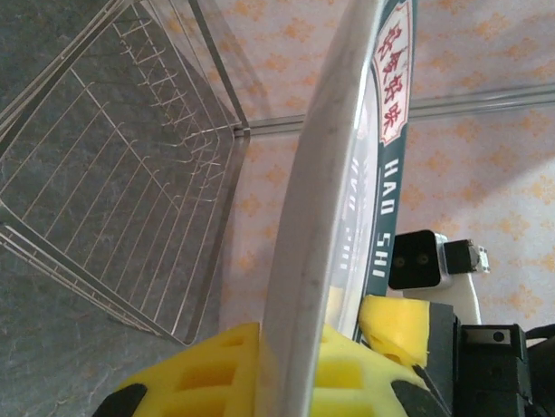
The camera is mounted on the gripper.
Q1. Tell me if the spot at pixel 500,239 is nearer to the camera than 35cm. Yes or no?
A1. no

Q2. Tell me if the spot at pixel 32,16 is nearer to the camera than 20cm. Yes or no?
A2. no

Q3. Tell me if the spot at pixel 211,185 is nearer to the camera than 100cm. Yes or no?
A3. yes

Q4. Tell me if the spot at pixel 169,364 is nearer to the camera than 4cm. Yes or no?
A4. no

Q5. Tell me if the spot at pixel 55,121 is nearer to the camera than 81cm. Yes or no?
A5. yes

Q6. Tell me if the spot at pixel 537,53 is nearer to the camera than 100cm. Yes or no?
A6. yes

